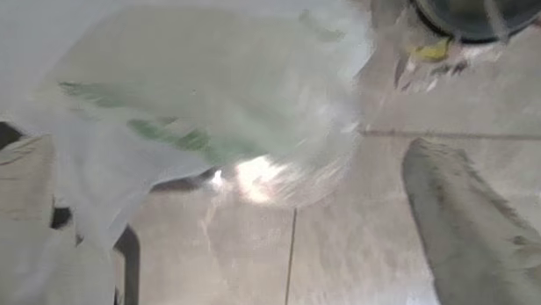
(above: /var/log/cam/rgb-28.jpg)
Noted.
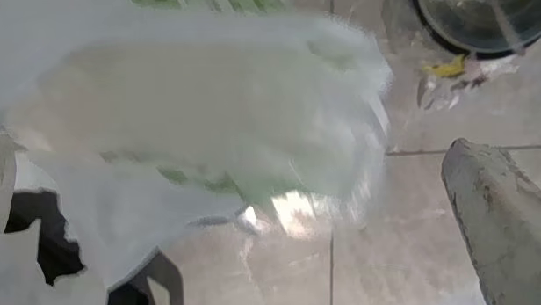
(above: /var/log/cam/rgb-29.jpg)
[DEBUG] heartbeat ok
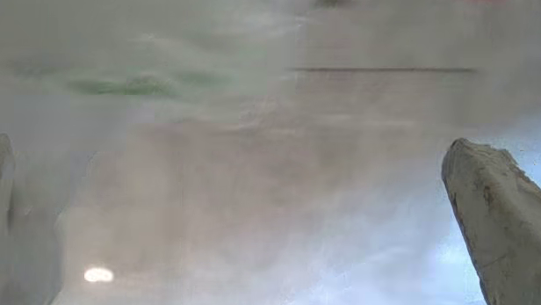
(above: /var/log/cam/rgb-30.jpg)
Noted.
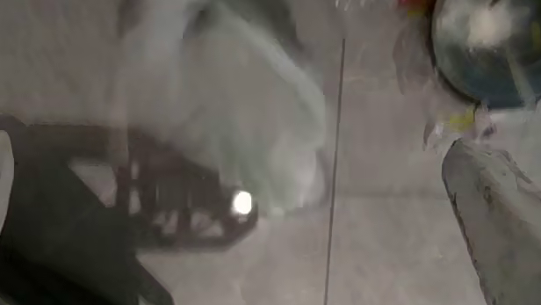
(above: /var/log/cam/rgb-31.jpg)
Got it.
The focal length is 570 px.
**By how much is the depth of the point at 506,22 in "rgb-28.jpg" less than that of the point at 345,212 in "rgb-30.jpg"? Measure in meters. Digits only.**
0.181

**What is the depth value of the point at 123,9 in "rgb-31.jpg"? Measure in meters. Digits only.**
0.663

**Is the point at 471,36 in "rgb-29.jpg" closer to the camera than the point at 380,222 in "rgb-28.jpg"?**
yes

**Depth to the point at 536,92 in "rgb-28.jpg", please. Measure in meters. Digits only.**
0.754

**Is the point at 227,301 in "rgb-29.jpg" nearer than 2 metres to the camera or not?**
yes

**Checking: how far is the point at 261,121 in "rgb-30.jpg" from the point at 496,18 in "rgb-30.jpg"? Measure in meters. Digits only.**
0.336

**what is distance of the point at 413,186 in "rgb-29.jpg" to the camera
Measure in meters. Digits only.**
0.767

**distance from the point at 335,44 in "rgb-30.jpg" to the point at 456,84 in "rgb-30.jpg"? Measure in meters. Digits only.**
0.193

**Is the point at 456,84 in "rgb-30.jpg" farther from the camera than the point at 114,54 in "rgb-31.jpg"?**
yes

